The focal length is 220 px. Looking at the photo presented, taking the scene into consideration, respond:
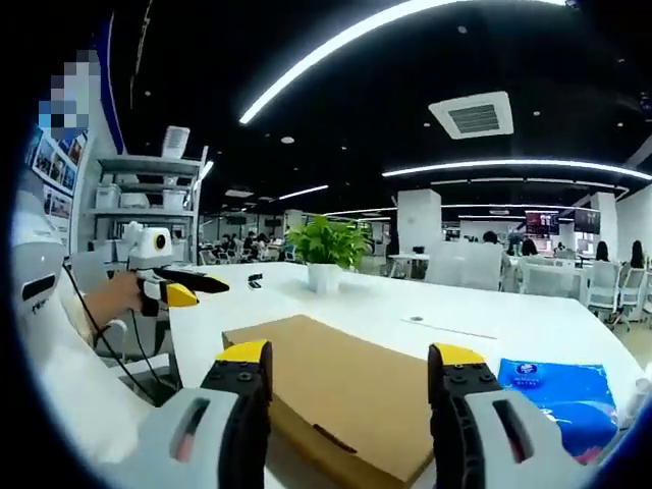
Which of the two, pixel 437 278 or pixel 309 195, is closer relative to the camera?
pixel 437 278

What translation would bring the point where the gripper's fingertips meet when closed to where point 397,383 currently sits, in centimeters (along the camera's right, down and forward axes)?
(4.1, 7.7, 4.7)

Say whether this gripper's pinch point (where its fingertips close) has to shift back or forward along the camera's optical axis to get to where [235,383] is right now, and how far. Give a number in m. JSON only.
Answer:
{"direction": "back", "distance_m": 0.066}

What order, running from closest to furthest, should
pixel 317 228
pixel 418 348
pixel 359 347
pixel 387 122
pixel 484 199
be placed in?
pixel 359 347 < pixel 418 348 < pixel 317 228 < pixel 387 122 < pixel 484 199

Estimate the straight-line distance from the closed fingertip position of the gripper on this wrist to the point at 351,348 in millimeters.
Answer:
145

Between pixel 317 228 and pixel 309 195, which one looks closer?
pixel 317 228

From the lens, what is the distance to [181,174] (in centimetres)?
199.5

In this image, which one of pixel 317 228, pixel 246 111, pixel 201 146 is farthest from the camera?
pixel 201 146

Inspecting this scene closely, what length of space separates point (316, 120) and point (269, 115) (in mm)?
687

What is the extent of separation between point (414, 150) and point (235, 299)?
358.5 centimetres

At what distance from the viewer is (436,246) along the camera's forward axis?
48.92 inches

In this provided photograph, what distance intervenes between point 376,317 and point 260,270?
109.4 cm

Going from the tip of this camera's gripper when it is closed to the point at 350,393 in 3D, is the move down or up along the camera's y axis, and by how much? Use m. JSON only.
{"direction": "down", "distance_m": 0.076}

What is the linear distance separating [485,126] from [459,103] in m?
0.614

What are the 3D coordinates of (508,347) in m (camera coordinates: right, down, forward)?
(0.384, 0.232, 0.348)

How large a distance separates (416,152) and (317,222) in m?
3.227

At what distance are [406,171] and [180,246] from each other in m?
4.117

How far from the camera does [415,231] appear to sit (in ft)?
18.028

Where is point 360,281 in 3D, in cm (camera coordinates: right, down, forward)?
(9.1, 18.9, 119.9)

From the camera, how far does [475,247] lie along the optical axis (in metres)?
1.080

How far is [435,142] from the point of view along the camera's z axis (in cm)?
288.5

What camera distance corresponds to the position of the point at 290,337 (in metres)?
0.277

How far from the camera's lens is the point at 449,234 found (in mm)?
5546

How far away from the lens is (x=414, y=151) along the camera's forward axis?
10.915 feet

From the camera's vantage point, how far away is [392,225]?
5551mm

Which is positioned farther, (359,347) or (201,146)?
(201,146)

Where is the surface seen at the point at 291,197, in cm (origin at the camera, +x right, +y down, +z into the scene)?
(-144.1, -141.5, 571.0)
